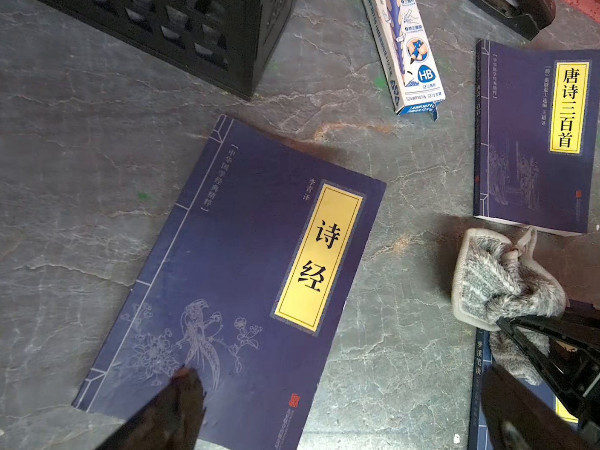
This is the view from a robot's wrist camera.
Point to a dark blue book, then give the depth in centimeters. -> (242,273), 19.2 cm
